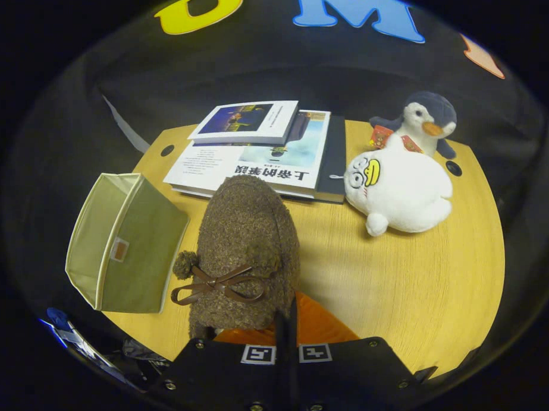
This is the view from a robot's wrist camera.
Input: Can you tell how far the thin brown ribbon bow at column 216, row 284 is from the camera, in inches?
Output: 4.0 in, roughly.
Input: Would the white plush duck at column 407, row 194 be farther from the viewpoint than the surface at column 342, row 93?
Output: No
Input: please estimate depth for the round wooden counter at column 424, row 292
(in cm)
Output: The depth is 22.3 cm.
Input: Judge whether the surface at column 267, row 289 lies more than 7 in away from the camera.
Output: No
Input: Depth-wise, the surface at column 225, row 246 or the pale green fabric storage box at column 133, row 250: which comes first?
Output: The surface at column 225, row 246 is in front.
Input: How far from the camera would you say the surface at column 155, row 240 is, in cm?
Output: Somewhere near 30.7 cm.
